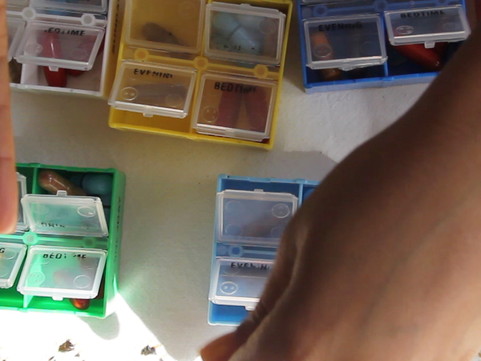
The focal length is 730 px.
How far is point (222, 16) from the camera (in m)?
0.273
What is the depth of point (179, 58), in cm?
27.6
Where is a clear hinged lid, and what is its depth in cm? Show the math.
Pixel: (62, 272)
Opposite edges: (21, 275), (102, 270)
Span in the image = √((102 - 21)² + (275 - 270)²) = 81 px
Physical span ≈ 2.9 cm
Distance = focal length × physical span / span in the image = 730 × 2.9 / 81 = 26.1 cm
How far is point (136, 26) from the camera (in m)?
0.277
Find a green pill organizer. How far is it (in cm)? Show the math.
Pixel: (59, 245)
Opposite edges: (10, 307), (116, 170)
Span in the image = √((116 - 10)² + (307 - 170)²) = 173 px
Physical span ≈ 6.2 cm
Distance = focal length × physical span / span in the image = 730 × 6.2 / 173 = 26.2 cm
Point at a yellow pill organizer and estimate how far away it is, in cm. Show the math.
Pixel: (199, 64)
Opposite edges: (117, 56), (281, 72)
Span in the image = √((281 - 117)² + (72 - 56)²) = 165 px
Physical span ≈ 6.2 cm
Distance = focal length × physical span / span in the image = 730 × 6.2 / 165 = 27.4 cm
